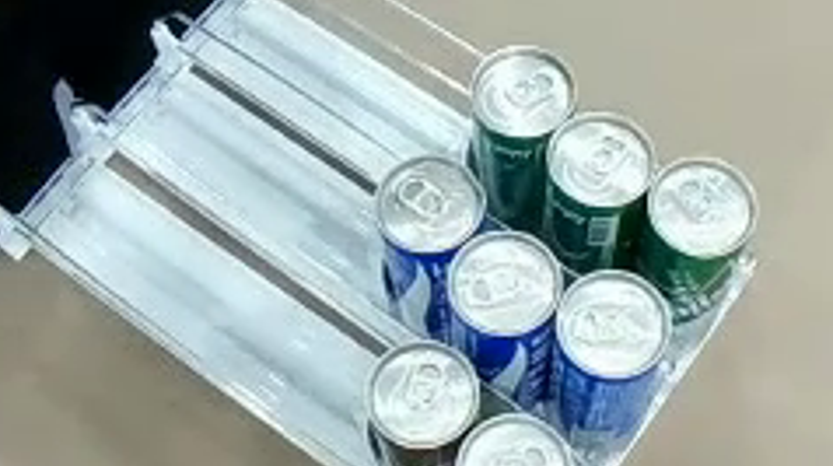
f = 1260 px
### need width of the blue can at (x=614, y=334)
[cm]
Close to 4.5 centimeters.

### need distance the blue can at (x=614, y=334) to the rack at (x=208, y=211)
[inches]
~11.5 inches

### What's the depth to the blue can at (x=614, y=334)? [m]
It's roughly 0.561 meters from the lens.

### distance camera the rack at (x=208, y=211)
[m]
It's 0.731 meters away.

